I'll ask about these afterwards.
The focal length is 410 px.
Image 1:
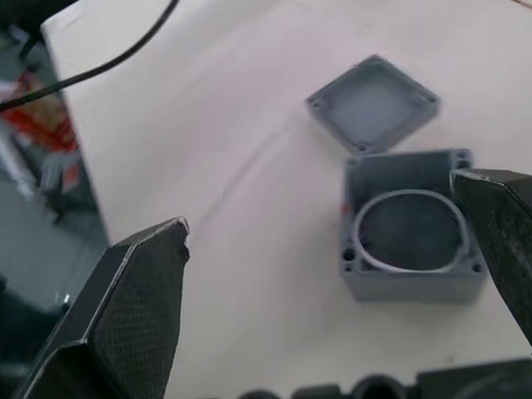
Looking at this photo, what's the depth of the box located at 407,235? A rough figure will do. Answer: ~20 centimeters
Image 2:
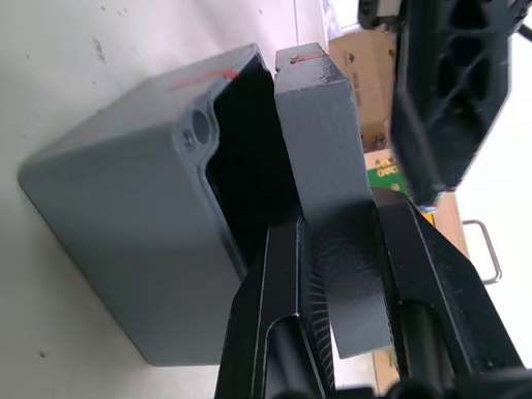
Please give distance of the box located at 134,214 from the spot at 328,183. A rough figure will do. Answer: ~5 centimeters
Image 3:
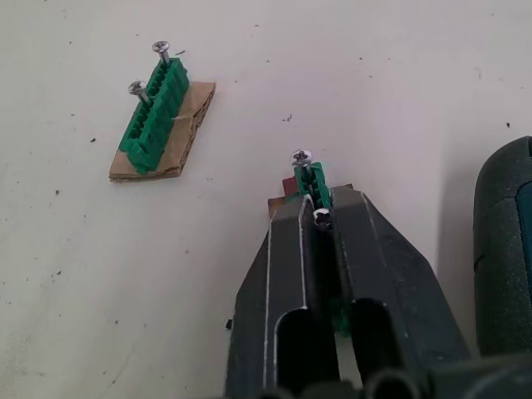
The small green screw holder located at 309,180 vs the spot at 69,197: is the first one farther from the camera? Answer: no
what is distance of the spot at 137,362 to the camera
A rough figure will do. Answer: ~11 centimeters
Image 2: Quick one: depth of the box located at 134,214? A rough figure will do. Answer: ~10 centimeters
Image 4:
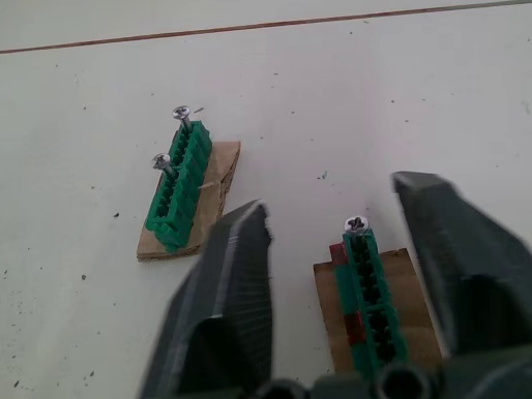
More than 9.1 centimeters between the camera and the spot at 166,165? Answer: yes
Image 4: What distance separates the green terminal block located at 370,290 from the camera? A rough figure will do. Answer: ~10 centimeters
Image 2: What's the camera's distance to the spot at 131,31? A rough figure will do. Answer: ~15 centimeters
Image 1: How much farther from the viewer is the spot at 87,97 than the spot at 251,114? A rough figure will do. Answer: ~5 centimeters
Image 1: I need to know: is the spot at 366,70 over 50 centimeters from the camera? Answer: no
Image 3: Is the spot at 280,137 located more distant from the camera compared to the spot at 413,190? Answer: yes
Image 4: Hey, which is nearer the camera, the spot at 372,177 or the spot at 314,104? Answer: the spot at 372,177
